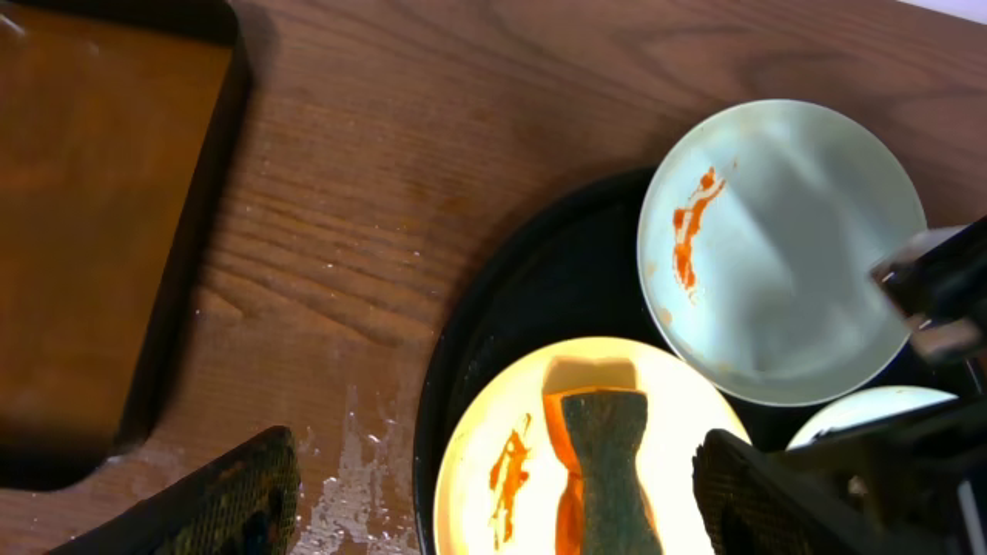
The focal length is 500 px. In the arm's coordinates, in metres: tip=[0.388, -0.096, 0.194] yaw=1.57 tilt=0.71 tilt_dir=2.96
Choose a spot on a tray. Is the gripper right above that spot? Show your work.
Tray: at (552, 292)
Spot straight below the gripper: (443, 419)
Offset right in the picture: about 0.065 m
Offset up in the picture: about 0.076 m
Picture right, in the arm's axes = (cos(yaw), sin(yaw)) = (cos(1.57), sin(1.57)) = (0.001, 1.000)
Picture up, in the arm's axes = (-sin(yaw), cos(yaw)) = (-1.000, 0.001)
Move = offset right * picture right + offset up * picture up = 0.065 * (0.001, 1.000) + 0.076 * (-1.000, 0.001) = (-0.076, 0.065) m
Goal = tip + move = (0.388, -0.096) + (-0.076, 0.065) = (0.312, -0.031) m
Distance to move = sqrt((-0.076)^2 + 0.065^2) = 0.100 m
Lined up (within 0.02 m)? 0.100 >= 0.02, so no
